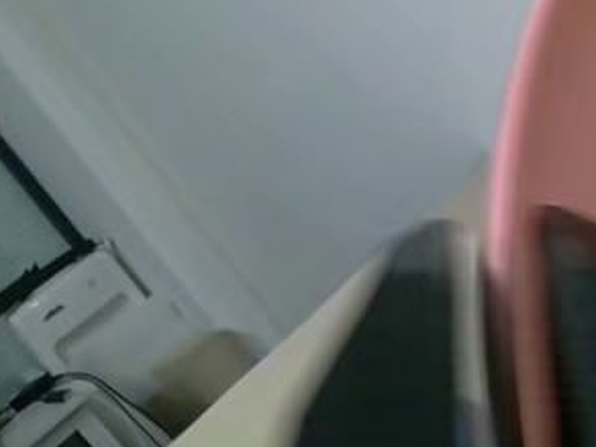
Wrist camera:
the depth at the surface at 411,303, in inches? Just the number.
2.9
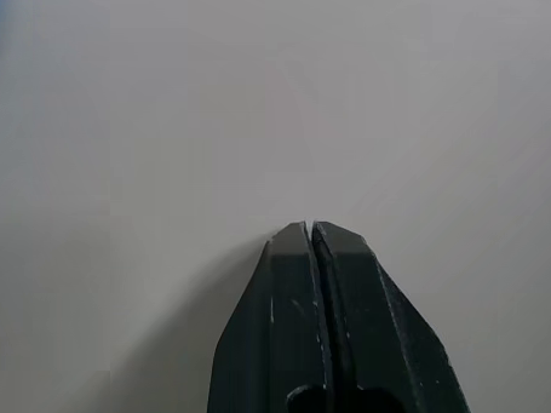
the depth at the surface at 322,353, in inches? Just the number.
2.5
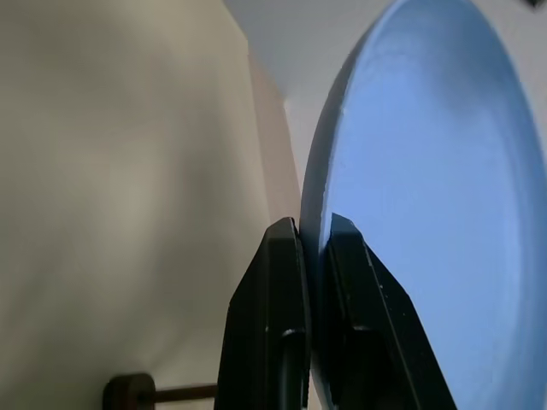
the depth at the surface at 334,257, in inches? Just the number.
2.8
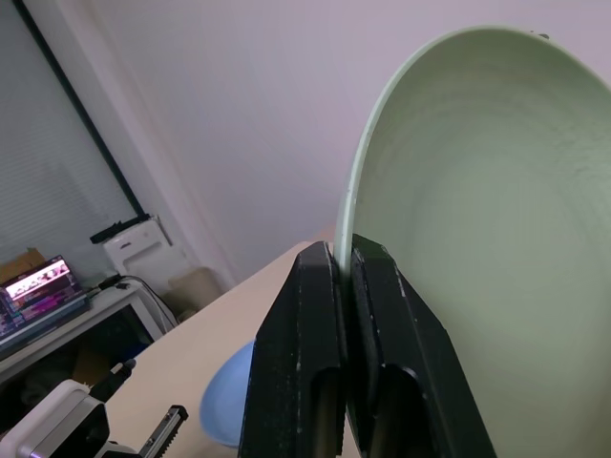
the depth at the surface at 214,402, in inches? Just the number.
17.1
